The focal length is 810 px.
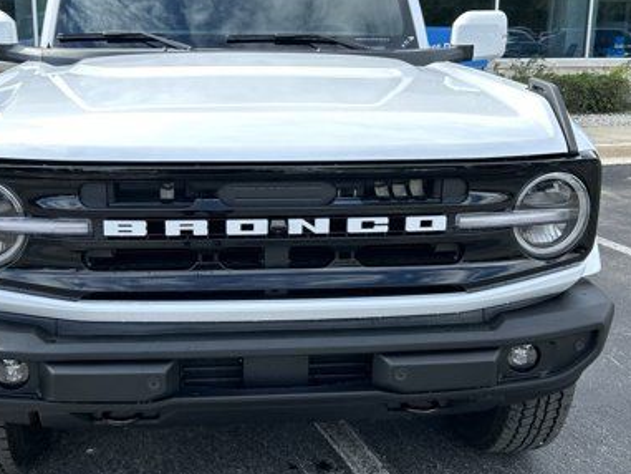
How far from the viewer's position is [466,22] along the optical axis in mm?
3908

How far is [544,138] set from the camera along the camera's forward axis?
7.76ft

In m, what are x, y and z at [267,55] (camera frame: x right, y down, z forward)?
(-0.19, -0.73, 3.22)

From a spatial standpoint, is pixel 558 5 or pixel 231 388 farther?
pixel 558 5

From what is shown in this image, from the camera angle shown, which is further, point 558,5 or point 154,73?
point 558,5

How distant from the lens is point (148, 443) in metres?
3.15

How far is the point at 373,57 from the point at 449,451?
1609mm

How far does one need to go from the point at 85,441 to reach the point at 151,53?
1.57 metres

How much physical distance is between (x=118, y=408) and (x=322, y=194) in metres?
0.79

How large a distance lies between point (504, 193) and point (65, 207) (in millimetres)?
1221

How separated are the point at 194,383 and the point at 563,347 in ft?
3.52

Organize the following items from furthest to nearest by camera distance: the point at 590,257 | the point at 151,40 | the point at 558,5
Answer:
the point at 558,5, the point at 151,40, the point at 590,257

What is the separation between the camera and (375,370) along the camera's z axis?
2.23 m

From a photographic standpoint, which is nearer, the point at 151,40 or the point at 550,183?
the point at 550,183

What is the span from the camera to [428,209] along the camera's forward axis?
7.40 feet

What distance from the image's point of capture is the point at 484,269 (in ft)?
7.65

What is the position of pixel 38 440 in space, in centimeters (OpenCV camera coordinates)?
(-102, 75, 293)

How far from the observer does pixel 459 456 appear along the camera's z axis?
3146mm

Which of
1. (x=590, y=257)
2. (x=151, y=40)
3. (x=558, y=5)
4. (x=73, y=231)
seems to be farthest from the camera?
(x=558, y=5)

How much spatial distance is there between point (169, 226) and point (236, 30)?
65.1 inches

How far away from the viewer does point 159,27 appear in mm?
3483

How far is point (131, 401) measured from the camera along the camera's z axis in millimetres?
2116

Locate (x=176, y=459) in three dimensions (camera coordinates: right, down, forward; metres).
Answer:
(-0.53, 0.84, 3.03)
